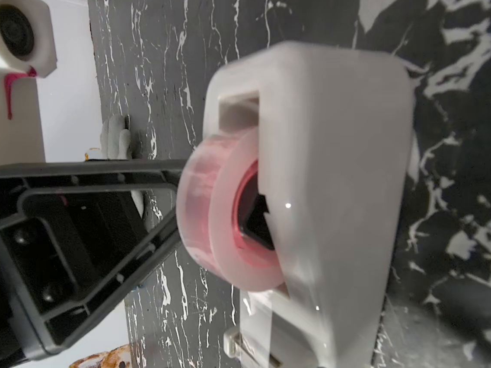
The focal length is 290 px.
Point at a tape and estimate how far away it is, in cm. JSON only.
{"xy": [224, 223], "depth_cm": 8.1}
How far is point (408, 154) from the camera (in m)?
0.096
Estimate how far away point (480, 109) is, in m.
0.081
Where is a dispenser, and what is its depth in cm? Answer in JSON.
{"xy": [336, 178], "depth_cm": 8.2}
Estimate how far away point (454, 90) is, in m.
0.085
